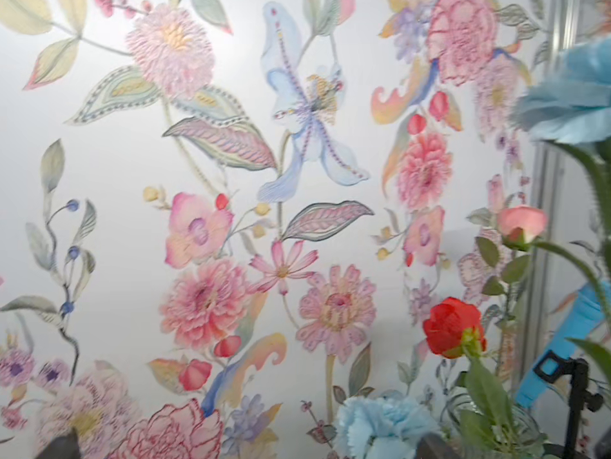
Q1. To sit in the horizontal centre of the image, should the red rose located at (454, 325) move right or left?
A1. left

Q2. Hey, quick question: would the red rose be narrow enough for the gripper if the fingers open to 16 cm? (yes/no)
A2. Yes

